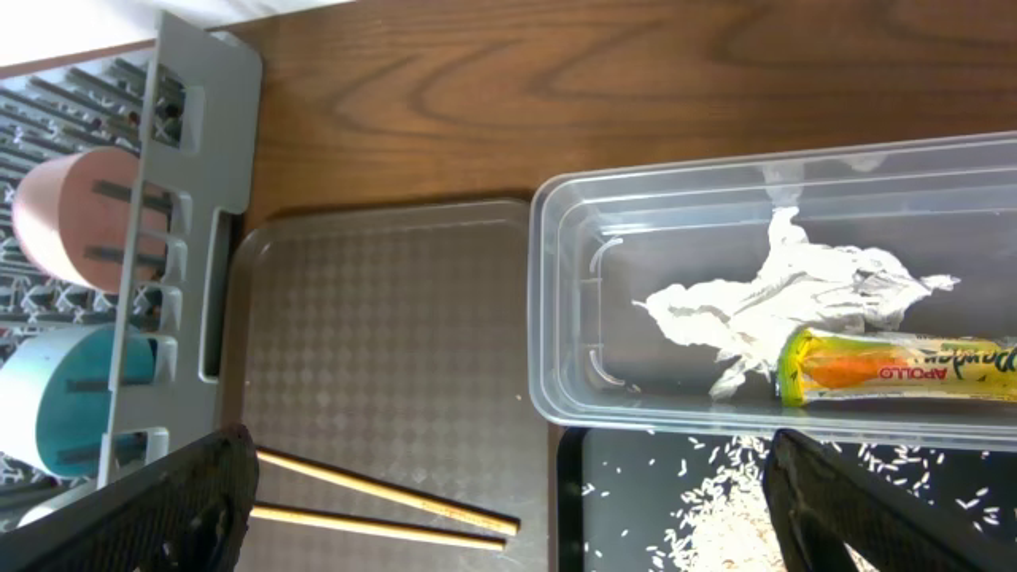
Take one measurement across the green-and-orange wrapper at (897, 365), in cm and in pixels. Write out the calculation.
Physical span: about 3.4 cm
Opposite edges: (897, 334), (897, 396)
Apparent span = 396 - 334 = 62 px
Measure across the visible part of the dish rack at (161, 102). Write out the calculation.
Physical span: about 30.8 cm
Opposite edges: (131, 53), (131, 432)
Apparent span = 432 - 53 = 379 px
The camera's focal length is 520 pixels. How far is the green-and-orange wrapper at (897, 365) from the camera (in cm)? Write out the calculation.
Depth = focal length * physical span / apparent span = 520 * 3.4 / 62 = 28.5 cm
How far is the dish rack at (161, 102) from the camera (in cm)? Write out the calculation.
Depth = focal length * physical span / apparent span = 520 * 30.8 / 379 = 42.3 cm
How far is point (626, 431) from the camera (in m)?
0.345
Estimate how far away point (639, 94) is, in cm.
37.9
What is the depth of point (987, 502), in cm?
28.3
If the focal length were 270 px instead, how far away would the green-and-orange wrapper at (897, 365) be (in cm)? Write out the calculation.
Depth = focal length * physical span / apparent span = 270 * 3.4 / 62 = 14.8 cm
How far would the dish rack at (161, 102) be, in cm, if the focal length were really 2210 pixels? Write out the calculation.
Depth = focal length * physical span / apparent span = 2210 * 30.8 / 379 = 179.6 cm
